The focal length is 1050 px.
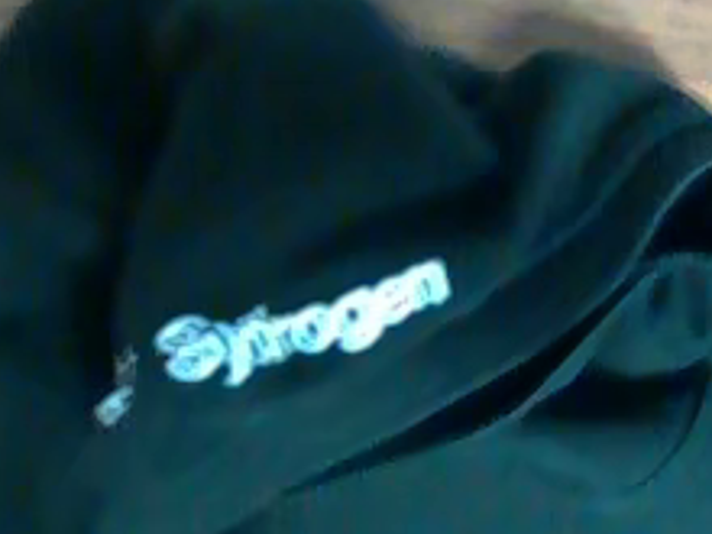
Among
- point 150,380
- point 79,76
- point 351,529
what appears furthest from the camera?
point 351,529

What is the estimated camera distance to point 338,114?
17.2 centimetres

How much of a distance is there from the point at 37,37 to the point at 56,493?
0.080 meters

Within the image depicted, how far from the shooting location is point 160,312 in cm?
15.8

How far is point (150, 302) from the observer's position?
15.8cm

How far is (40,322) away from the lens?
195mm

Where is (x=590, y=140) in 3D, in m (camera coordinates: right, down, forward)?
(0.045, -0.024, 0.198)

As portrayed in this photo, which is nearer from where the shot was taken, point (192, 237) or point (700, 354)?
point (192, 237)

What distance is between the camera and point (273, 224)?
0.544ft

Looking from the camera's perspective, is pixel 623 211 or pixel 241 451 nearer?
pixel 241 451

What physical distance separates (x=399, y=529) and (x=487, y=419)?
1.50 inches

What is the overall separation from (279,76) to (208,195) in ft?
0.074

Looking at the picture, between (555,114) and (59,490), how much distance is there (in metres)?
0.114

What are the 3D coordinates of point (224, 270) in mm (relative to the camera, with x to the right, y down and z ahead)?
(-19, 0, 162)

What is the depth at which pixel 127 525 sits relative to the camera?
0.548 feet

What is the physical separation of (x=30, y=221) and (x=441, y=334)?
76 mm

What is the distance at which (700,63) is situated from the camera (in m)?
0.242

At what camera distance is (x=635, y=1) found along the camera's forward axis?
0.783 feet

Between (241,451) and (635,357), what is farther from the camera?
(635,357)

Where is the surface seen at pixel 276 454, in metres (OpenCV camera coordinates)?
(-0.012, 0.030, 0.171)

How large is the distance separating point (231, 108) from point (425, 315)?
0.154ft

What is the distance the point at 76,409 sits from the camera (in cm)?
19.5

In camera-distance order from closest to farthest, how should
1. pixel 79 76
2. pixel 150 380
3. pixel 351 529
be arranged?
1. pixel 150 380
2. pixel 79 76
3. pixel 351 529
